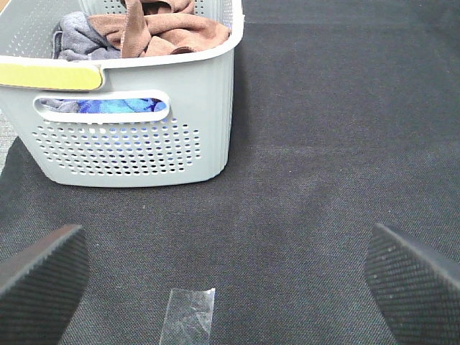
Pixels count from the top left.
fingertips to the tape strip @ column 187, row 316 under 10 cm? No.
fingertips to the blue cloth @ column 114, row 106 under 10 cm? No.
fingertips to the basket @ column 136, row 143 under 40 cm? Yes.
